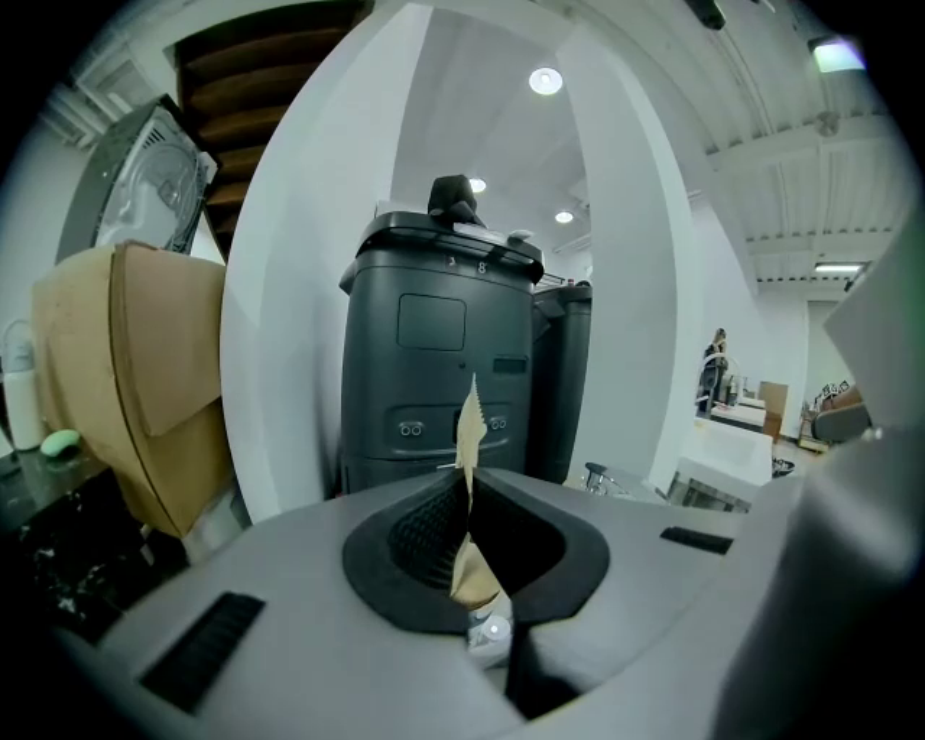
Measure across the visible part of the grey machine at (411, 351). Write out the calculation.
Actual size ≈ 50.5 cm
Opposite edges: (345, 352), (531, 351)
Size in the image = √((531 − 345)² + (352 − 351)²) = 186 px
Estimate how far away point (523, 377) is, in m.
0.622
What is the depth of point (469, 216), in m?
0.409
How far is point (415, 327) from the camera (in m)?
0.490
